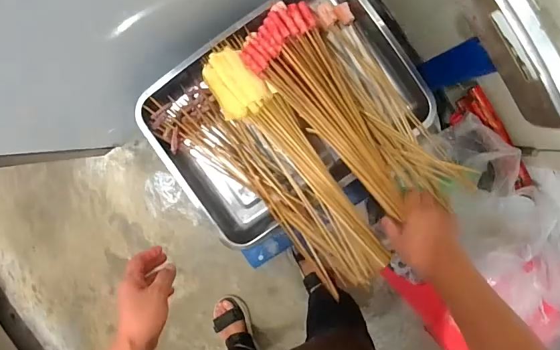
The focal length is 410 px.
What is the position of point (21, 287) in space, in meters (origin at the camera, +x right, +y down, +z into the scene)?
(-0.895, 0.380, 1.190)

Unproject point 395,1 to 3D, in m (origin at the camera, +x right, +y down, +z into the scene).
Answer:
(0.290, -0.441, 0.954)

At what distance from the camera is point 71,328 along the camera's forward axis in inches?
47.18

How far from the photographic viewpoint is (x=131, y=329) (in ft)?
1.277

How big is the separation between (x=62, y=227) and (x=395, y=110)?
1.106m

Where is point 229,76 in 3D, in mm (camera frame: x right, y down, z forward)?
(-69, -136, 558)

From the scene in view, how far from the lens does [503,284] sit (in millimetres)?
731

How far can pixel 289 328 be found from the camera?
126.4cm

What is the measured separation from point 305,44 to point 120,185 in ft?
2.838

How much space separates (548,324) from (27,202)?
1.535 metres

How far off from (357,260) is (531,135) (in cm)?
48.1

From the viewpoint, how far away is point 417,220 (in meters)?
0.496

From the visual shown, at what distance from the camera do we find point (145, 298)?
0.415 m

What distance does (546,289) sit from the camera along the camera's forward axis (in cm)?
69.7

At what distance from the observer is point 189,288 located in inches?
49.64

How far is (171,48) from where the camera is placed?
0.724 meters
